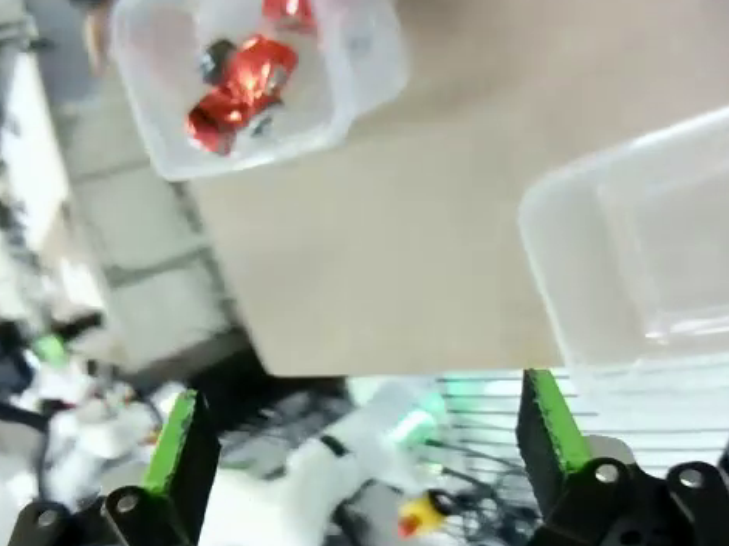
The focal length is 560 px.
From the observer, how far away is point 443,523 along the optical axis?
1.02m

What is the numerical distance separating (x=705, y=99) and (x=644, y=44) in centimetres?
6.7

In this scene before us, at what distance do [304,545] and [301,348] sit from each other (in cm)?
32.8

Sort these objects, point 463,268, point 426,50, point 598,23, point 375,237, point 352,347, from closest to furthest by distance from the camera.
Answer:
point 598,23, point 426,50, point 463,268, point 375,237, point 352,347

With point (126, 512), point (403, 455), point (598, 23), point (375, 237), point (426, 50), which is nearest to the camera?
point (126, 512)

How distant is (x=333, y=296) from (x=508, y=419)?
0.34 meters

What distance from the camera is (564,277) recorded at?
0.45 m

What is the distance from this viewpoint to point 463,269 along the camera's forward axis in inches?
24.51

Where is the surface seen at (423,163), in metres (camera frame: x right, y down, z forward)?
(0.065, -0.120, 0.607)

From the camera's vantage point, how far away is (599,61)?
0.43 m

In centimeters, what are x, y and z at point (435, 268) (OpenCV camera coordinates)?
(8.3, -0.5, 65.1)

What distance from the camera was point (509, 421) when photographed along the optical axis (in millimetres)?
849

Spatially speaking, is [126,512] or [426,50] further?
[426,50]

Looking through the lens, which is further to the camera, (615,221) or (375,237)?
(375,237)

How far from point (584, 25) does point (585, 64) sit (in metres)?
0.03

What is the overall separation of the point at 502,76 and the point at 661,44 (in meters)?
0.16

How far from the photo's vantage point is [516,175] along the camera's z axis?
1.739ft

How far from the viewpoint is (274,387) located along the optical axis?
81.74 inches

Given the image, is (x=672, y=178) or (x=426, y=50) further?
(x=426, y=50)

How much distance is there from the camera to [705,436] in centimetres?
61.4

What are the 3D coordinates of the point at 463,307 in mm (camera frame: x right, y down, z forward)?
(114, 39, 642)

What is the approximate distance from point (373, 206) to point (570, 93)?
296mm

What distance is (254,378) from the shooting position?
6.615 ft
